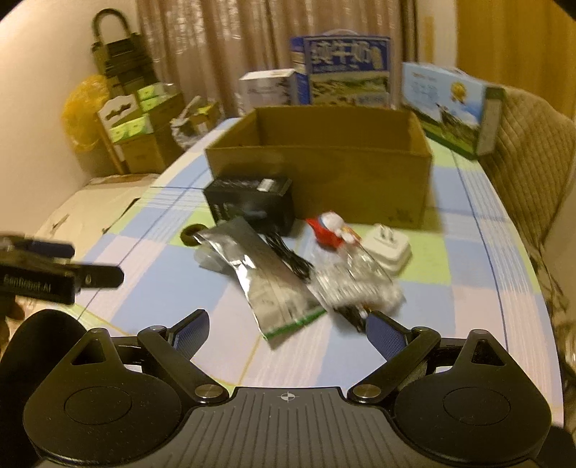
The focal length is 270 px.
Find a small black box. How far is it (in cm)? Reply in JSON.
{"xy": [262, 202], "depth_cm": 37.3}
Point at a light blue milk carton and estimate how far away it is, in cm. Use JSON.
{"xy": [457, 108], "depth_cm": 49.1}
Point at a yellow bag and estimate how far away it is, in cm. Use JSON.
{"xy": [86, 99], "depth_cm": 106.9}
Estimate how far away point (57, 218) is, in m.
1.174
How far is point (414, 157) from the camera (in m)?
0.303
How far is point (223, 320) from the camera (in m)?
0.311
